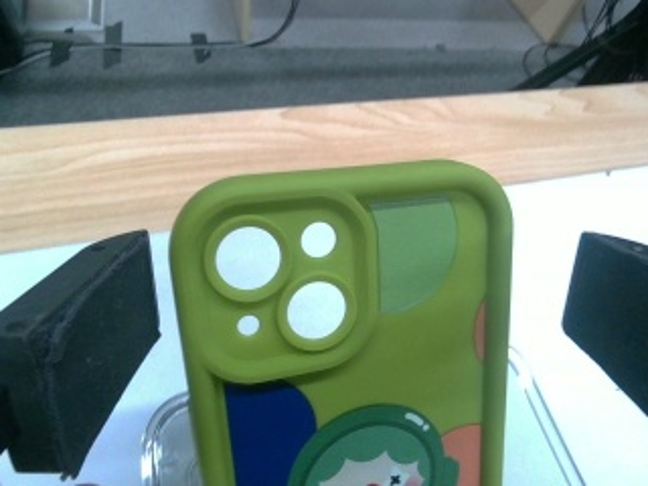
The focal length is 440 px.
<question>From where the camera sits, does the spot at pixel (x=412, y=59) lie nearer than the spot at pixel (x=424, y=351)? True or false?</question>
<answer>False.</answer>
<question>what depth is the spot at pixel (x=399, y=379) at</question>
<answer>~0.107 metres.</answer>
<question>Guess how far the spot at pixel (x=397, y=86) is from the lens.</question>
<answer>~1.460 metres.</answer>
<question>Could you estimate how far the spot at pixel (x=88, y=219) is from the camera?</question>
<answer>~0.227 metres.</answer>
